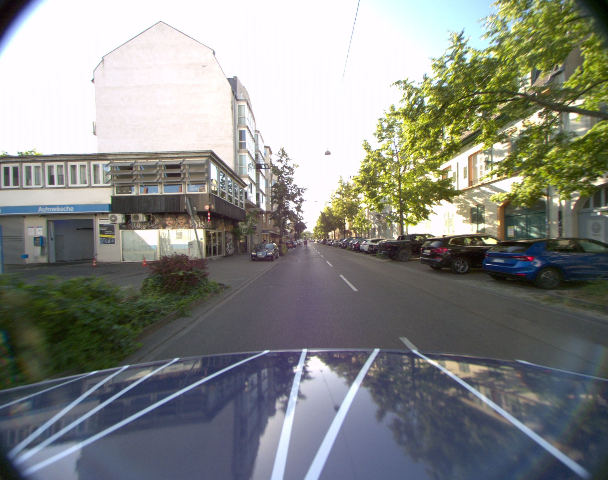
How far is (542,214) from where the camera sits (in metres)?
11.5

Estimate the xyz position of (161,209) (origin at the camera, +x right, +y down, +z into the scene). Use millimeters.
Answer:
(-9242, -2085, 13714)

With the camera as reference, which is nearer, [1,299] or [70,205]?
[1,299]

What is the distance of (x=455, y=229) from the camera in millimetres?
17958

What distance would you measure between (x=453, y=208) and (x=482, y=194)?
122 inches

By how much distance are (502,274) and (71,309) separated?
9820 mm

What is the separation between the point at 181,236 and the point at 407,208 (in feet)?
56.8

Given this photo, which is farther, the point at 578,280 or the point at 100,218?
the point at 100,218

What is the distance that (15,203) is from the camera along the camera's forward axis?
45.5ft

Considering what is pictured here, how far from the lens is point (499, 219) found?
13883 millimetres

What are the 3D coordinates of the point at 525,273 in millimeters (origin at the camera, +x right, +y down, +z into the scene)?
(6211, 876, 6032)

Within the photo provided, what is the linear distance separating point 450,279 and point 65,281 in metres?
15.5

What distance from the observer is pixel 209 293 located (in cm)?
616

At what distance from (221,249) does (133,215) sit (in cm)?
665

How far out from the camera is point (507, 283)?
7.38 metres

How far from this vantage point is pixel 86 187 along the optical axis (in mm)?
13826

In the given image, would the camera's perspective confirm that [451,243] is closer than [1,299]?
No

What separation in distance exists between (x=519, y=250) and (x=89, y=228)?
2694 centimetres

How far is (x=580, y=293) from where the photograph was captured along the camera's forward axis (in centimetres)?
604

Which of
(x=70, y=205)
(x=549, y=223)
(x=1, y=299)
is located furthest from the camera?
(x=70, y=205)

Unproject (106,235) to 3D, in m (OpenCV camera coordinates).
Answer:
(-13.35, -0.48, 14.33)

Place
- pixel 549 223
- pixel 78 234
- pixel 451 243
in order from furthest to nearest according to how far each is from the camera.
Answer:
1. pixel 78 234
2. pixel 549 223
3. pixel 451 243

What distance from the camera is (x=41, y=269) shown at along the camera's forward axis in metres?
12.2
